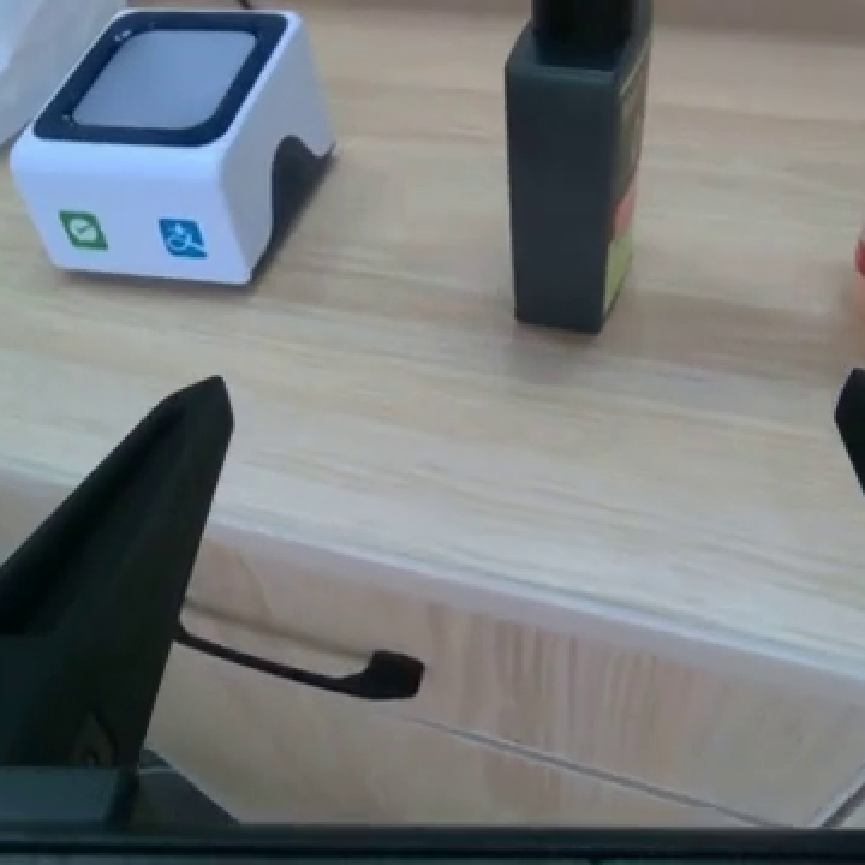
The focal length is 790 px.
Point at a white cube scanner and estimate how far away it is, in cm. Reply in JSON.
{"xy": [174, 152], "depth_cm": 29.4}
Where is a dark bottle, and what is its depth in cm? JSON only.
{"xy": [577, 61], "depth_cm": 22.4}
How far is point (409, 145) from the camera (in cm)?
39.1
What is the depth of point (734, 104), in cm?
39.0
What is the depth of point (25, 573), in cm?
8.1
